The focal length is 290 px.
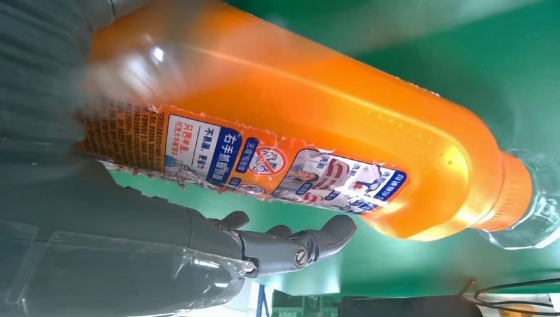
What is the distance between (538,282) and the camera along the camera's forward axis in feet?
1.340

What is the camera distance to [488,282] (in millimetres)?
435

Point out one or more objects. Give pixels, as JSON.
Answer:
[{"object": "bottle", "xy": [297, 126]}]

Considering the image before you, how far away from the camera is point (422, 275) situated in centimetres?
45.4

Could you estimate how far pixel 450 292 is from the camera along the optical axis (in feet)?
1.674
